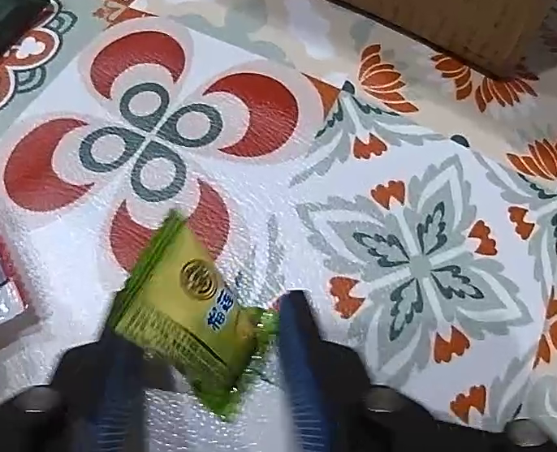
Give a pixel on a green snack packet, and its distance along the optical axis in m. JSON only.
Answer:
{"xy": [194, 311], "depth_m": 0.109}

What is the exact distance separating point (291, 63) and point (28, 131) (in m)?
0.10

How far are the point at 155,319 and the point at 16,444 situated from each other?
42 millimetres

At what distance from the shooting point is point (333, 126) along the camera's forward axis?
6.37 inches

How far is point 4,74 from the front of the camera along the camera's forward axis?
0.520ft

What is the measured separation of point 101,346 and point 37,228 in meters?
0.06

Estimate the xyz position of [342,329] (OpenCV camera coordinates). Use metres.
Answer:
(0.017, 0.028, 0.133)

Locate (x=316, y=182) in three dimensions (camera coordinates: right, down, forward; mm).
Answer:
(12, -13, 152)

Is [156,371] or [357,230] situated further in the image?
[357,230]

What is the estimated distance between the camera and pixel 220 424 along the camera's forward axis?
0.12 metres

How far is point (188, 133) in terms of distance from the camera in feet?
0.51

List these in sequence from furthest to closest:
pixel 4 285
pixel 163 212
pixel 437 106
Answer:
pixel 437 106 → pixel 163 212 → pixel 4 285

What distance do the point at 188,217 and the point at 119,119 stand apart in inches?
1.69

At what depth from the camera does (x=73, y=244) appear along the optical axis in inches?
5.29

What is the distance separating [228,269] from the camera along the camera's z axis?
13.7 cm

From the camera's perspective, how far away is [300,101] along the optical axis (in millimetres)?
165

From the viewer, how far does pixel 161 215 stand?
0.14 m

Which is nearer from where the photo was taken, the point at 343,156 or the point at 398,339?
the point at 398,339
